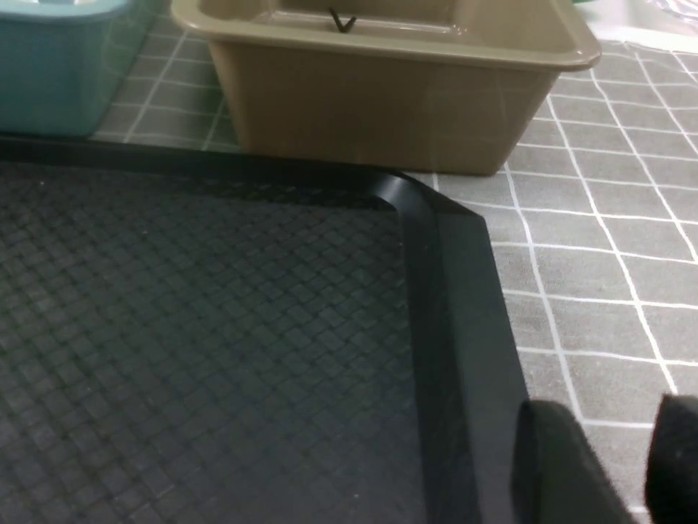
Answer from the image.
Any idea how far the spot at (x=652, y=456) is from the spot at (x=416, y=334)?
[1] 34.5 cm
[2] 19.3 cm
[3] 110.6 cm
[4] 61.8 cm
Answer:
[2]
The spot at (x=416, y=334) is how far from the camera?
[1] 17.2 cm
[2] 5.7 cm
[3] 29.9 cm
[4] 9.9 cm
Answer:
[3]
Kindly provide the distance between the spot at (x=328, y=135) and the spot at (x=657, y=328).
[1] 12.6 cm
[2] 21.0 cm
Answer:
[2]
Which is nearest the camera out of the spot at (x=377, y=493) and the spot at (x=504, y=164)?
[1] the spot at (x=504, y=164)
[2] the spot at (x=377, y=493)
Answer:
[2]
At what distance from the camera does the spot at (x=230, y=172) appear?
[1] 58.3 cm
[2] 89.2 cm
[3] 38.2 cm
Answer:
[3]
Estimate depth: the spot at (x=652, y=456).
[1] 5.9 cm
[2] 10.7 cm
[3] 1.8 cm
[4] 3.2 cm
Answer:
[2]
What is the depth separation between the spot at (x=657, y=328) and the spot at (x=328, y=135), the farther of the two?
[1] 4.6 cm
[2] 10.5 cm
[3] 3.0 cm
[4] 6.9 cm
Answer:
[4]
